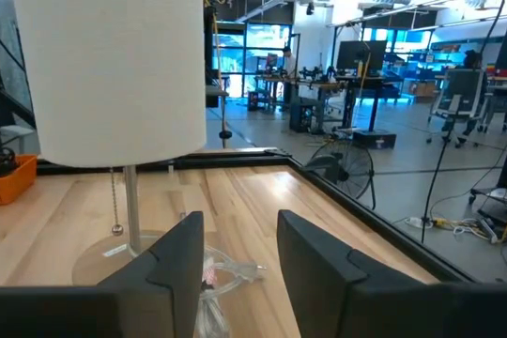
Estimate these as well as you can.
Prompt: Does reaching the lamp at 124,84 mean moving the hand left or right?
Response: Left

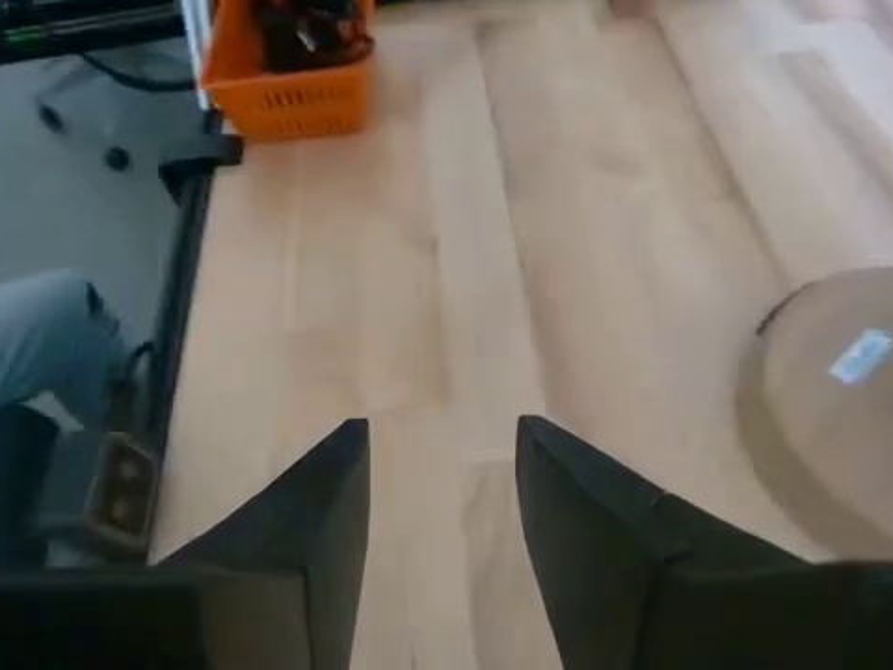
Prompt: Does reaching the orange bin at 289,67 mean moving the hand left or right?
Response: Left

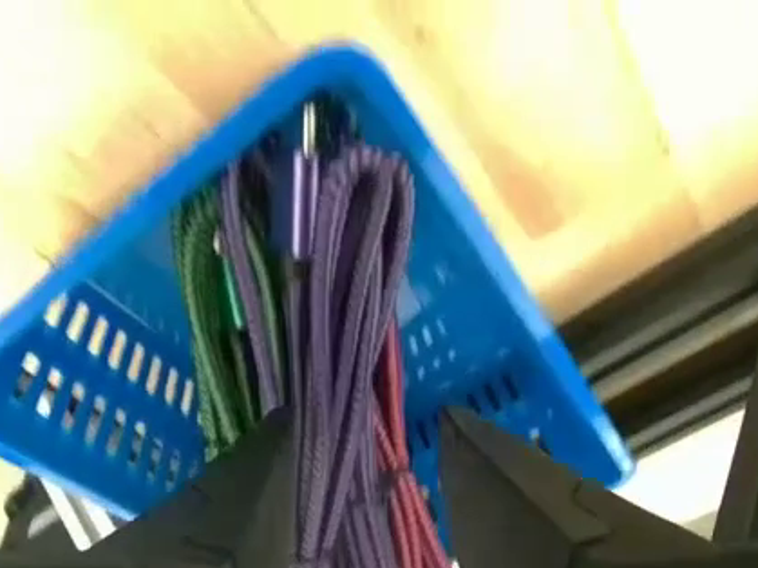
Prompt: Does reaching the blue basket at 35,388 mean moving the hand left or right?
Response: Left

